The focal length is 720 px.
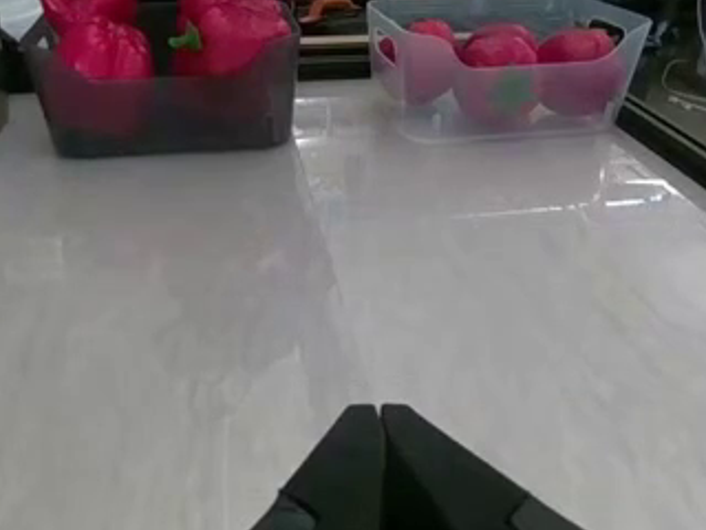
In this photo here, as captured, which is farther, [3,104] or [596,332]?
[3,104]

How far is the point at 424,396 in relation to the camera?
0.305 m

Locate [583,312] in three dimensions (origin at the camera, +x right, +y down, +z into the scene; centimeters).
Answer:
(11.6, 2.5, 36.6)

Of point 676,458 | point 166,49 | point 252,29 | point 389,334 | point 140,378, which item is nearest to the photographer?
point 676,458

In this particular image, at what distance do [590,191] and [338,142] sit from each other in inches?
7.43

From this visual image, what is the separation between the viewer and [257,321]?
349 millimetres

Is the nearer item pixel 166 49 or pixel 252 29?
pixel 252 29

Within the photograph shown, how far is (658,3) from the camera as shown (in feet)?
11.285

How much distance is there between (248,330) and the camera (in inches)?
13.49

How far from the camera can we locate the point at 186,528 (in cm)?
23.8

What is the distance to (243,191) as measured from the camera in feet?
1.572

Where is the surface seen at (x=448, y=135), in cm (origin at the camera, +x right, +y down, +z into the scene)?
(7.4, -9.9, 56.9)

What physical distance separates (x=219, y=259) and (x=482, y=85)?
0.253 metres

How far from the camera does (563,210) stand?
1.535 ft

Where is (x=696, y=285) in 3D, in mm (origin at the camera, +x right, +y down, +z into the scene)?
(183, 12, 391)

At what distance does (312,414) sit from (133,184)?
0.858ft

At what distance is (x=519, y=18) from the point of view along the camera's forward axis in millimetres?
653

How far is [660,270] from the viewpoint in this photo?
40.4 centimetres

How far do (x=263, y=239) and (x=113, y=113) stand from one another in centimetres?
16.9

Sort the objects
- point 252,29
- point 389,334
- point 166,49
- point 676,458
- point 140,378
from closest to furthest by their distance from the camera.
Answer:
point 676,458 < point 140,378 < point 389,334 < point 252,29 < point 166,49

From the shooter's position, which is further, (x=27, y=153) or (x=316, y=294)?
(x=27, y=153)

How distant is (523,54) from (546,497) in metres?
0.378

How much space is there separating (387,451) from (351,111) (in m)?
0.562
